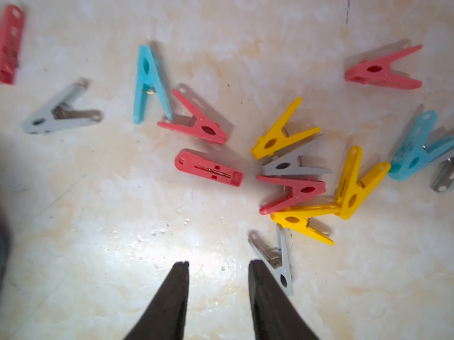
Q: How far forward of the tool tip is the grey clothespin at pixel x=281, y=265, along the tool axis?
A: 5.1 centimeters
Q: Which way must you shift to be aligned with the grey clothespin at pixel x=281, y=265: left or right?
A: right
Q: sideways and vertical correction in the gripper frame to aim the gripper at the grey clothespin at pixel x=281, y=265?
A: 5.1 centimeters right / 5.6 centimeters down
